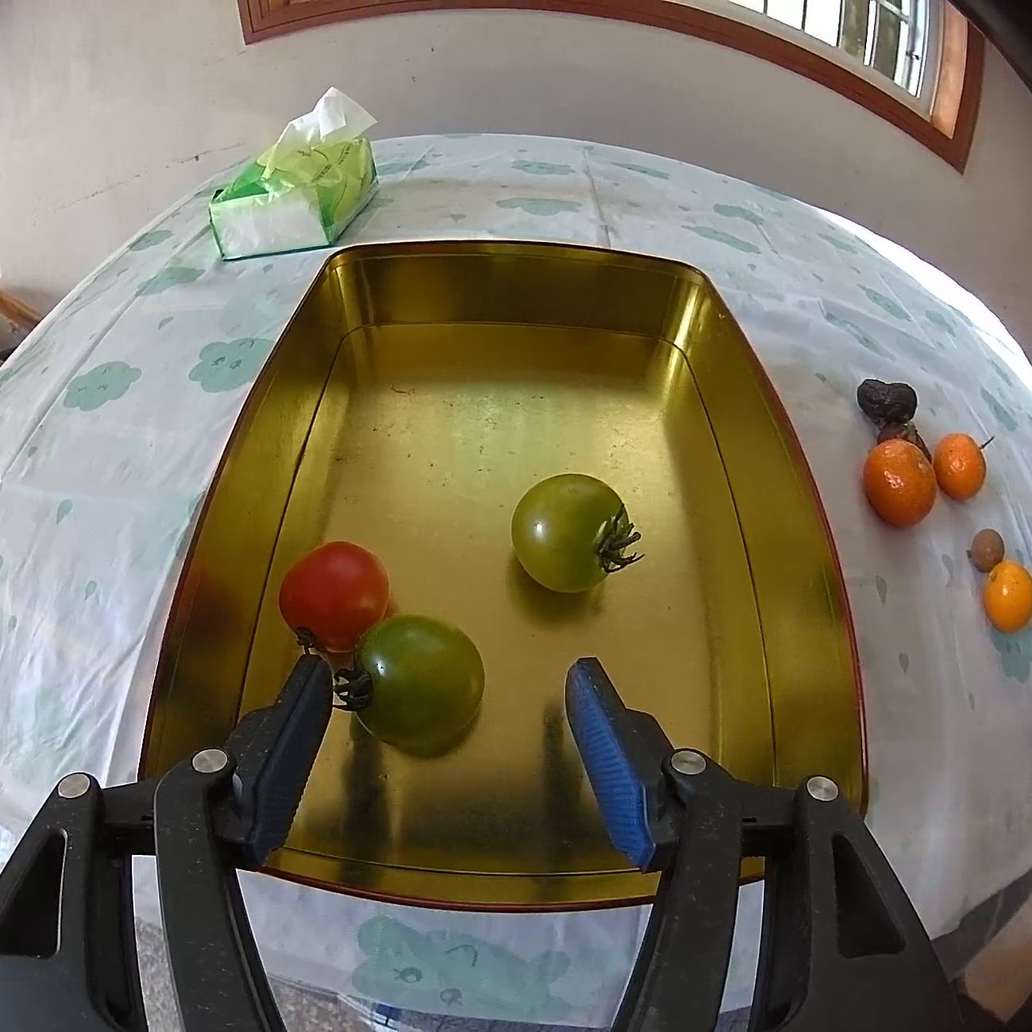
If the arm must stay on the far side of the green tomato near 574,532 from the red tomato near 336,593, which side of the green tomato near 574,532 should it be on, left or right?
Right
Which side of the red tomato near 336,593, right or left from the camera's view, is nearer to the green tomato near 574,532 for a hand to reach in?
Right
